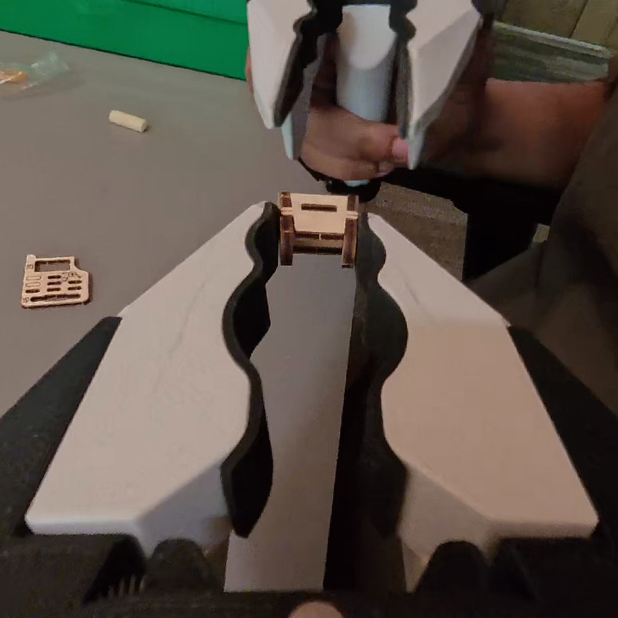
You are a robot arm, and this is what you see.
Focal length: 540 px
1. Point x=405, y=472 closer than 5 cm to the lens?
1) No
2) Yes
1) No
